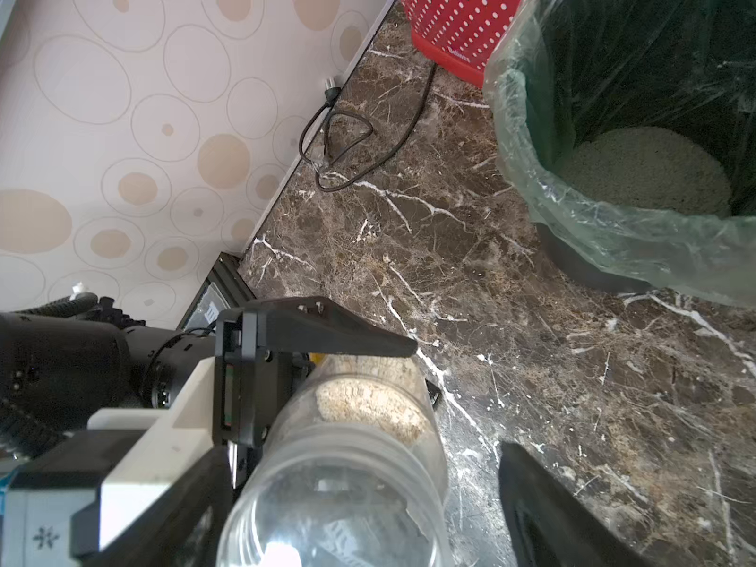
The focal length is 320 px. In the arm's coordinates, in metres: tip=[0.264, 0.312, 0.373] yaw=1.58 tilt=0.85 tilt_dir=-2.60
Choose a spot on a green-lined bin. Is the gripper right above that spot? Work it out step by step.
Green-lined bin: at (517, 148)
Where the gripper would land: (367, 462)
Error right in the image ~ 0.045 m
Error up in the image ~ 0.149 m
Image right, in the arm's axes = (cos(yaw), sin(yaw)) = (cos(1.58), sin(1.58)) = (-0.009, 1.000)
Image up, in the arm's axes = (-sin(yaw), cos(yaw)) = (-1.000, -0.009)
Move = error right * image right + error up * image up = 0.045 * (-0.009, 1.000) + 0.149 * (-1.000, -0.009) = (-0.149, 0.044) m
New position = tip + move = (0.264, 0.312) + (-0.149, 0.044) = (0.115, 0.356) m
Distance to move = sqrt((-0.149)**2 + 0.044**2) = 0.155 m
Lined up (within 0.02 m)? 0.155 >= 0.02, so no
